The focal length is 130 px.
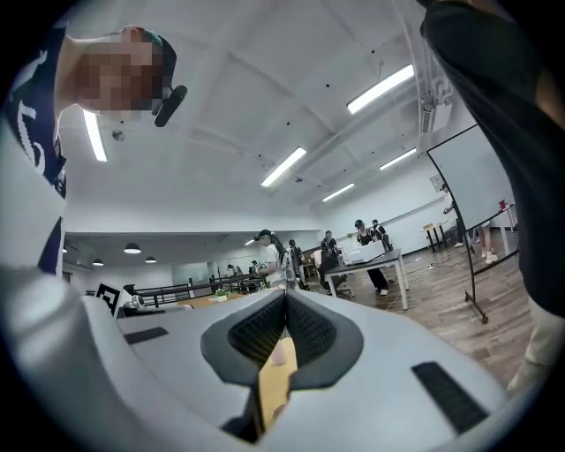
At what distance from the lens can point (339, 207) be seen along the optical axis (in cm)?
536.5

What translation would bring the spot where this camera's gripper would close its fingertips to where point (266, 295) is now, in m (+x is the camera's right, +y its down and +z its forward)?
(-0.009, 0.002, -0.010)

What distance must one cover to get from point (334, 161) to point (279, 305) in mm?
4199

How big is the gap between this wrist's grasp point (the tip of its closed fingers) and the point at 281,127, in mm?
3122

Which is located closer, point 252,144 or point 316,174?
point 252,144

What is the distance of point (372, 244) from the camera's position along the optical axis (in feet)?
6.474

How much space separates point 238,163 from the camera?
301.4cm

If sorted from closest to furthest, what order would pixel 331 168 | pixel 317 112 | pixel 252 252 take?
pixel 317 112 < pixel 331 168 < pixel 252 252

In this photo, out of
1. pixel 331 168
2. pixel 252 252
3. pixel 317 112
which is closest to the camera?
pixel 317 112

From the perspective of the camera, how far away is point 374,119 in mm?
2119

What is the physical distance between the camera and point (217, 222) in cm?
297.9

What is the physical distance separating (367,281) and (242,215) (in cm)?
375.9

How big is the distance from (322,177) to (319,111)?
88.95 inches

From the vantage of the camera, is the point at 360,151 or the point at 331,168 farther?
the point at 331,168

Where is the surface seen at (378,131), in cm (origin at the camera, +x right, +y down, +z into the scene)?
(236.7, -239.3, 261.3)

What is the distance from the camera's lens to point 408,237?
3.609 metres

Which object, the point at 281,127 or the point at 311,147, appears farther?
the point at 311,147

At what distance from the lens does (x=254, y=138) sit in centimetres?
253.8

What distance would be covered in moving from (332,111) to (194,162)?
10.517 ft

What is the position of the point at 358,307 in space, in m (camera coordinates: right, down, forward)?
(0.044, 0.051, 0.068)

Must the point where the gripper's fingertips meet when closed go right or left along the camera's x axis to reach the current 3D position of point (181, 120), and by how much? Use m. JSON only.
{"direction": "left", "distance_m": 1.860}

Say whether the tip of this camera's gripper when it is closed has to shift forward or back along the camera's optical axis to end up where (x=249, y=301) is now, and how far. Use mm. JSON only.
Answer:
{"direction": "back", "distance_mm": 22}

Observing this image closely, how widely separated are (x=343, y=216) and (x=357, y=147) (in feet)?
9.160

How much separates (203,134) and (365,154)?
4.267 m

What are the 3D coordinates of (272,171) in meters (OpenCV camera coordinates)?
(-0.271, -1.034, 2.523)

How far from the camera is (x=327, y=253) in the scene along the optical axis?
2599mm

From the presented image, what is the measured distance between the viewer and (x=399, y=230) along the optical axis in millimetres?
3840
